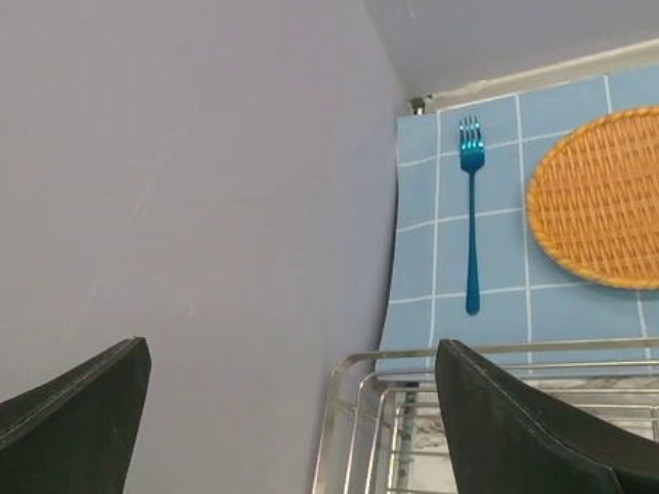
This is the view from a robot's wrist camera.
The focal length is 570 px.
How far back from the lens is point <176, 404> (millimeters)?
278 mm, roughly.
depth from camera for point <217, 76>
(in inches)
Looks like 13.3 in.
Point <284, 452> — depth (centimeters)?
Close to 36.5 cm.
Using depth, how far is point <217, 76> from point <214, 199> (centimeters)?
Roughly 7.4 cm in a straight line.
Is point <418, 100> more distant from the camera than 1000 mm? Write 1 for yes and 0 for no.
0
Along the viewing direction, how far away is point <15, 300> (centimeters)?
The depth is 20.5 cm.
